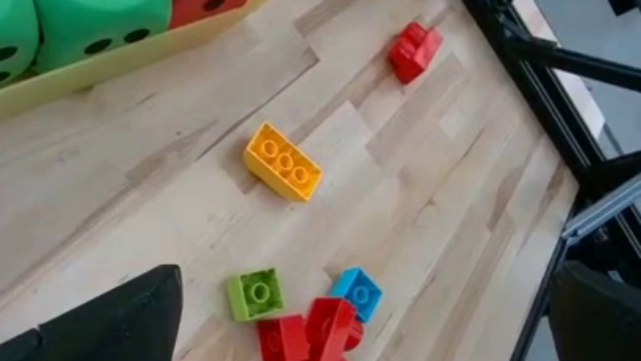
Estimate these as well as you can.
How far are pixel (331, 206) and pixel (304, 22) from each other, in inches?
6.9

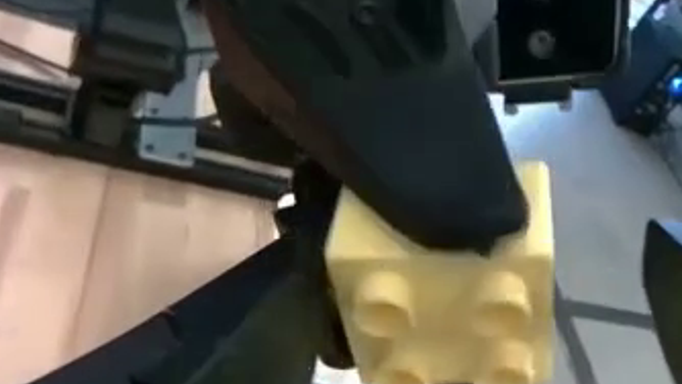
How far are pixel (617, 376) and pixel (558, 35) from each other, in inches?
82.9

